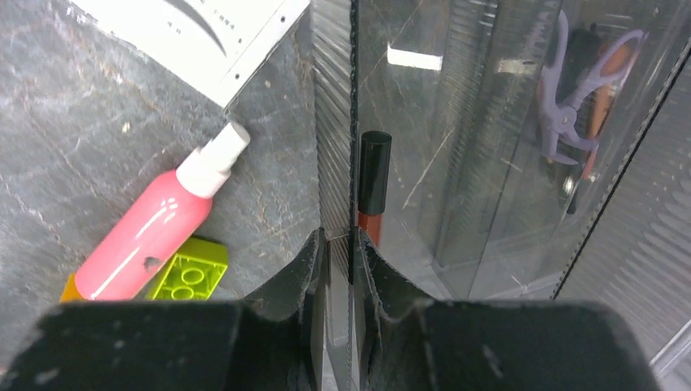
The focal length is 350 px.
Looking at this photo, what's the depth of the surface at (165,56)?
[A] 3.0 inches
[B] 6.4 inches
[C] 13.8 inches
[D] 29.5 inches
Answer:
B
Which is more close to camera, the surface at (596,274) or the surface at (444,68)?
[A] the surface at (444,68)
[B] the surface at (596,274)
Answer:
B
I'd like the distance from the camera to the surface at (516,87).
[A] 14.8 inches
[B] 9.4 inches
Answer:
B
How far is the surface at (279,207) from me, looking through this camera?
[A] 9.2 inches
[B] 6.0 inches
[C] 14.1 inches
[D] 3.9 inches
Answer:
A
